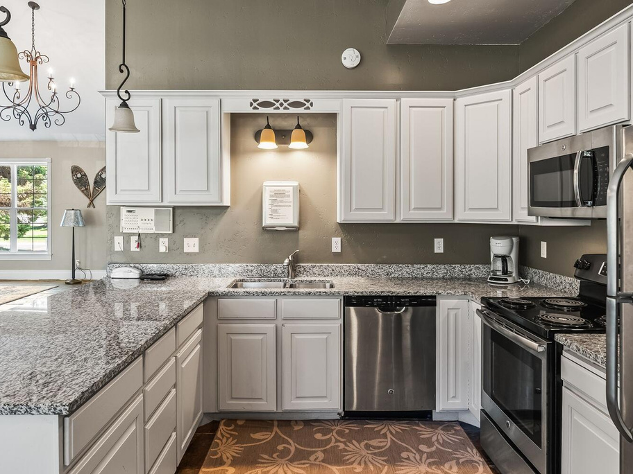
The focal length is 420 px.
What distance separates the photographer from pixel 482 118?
9.84ft

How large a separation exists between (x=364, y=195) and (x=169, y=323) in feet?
5.65

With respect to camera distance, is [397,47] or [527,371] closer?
[527,371]

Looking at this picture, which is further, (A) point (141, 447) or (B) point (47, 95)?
(B) point (47, 95)

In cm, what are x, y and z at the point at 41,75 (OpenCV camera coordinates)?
(-384, -225, 586)

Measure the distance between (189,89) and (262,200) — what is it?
1054 mm

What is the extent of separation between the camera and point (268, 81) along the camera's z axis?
3364 mm

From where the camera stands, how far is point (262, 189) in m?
3.39

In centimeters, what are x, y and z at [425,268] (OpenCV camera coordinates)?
(87, 25, 342)

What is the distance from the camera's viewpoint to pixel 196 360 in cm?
253

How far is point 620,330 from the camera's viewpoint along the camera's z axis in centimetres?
120

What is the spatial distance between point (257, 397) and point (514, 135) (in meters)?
2.48

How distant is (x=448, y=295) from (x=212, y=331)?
1575 mm

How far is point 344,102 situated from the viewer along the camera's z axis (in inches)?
122

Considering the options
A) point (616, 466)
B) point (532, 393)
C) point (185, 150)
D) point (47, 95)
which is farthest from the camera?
point (47, 95)

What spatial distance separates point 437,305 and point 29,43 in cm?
533

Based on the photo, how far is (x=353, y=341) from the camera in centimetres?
280

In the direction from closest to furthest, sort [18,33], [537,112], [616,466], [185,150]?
[616,466] → [537,112] → [185,150] → [18,33]

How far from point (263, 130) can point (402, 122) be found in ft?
3.43

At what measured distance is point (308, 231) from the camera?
3.43 metres

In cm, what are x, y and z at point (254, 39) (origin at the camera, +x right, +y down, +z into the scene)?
(-49, -157, 336)

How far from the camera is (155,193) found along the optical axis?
10.2 ft

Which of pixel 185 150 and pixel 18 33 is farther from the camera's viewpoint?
pixel 18 33
